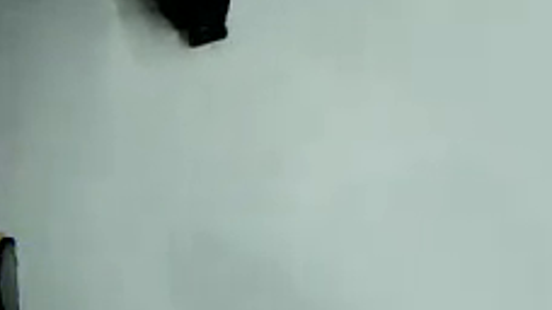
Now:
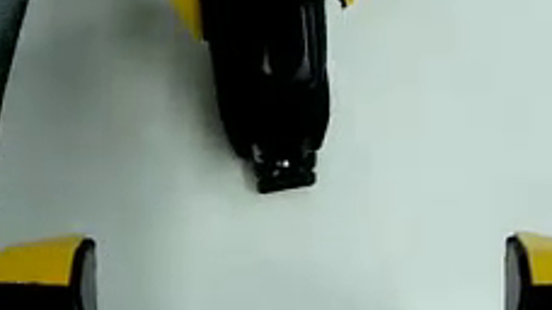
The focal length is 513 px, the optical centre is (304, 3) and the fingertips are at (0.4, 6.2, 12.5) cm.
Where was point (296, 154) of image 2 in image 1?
[210, 23]
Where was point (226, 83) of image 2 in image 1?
out of view
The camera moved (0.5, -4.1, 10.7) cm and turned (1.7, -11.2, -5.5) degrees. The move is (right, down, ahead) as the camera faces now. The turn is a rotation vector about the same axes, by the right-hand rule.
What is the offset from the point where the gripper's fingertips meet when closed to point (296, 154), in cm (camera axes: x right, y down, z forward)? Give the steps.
Same point in image 1: (210, 23)
Lens distortion: small
Without the rotation = (210, 23) rotated by (-1.7, 11.2, 5.5) degrees = (309, 34)
Disparity in y = 34 - 154 = -120 px
Pixels from centre = 34 - 3 = 31 px
Depth = (focal length * move down - pixels from centre * move ahead) / disparity = (513 * (-4.1) - 31 * 10.7) / (-120) = (-2103.3 - 331.7) / (-120) = -2435 / (-120) = 20.3 cm
Right of the camera: about -0.3 cm
Down from the camera: about 6.1 cm
From the fingertips = (right, down, depth) - fingertips = (-0.3, 6.1, 20.3) - (0.4, 6.2, 12.5) = (-0.7, -0.1, 7.8) cm
Between the fingers? no
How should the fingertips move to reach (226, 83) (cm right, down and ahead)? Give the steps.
Same point in image 1: out of view, so can't triangulate
Depth by eye: about 19.1 cm
Right of the camera = (x - centre x) * depth / focal length = (226 - 304) * 19.1 / 513 = -2.9 cm
Down from the camera = (y - centre y) * depth / focal length = (83 - 3) * 19.1 / 513 = 3.0 cm
From the fingertips = (right, down, depth) - fingertips = (-2.9, 3.0, 19.1) - (0.4, 6.2, 12.5) = (-3.3, -3.2, 6.6) cm
Between the fingers? no
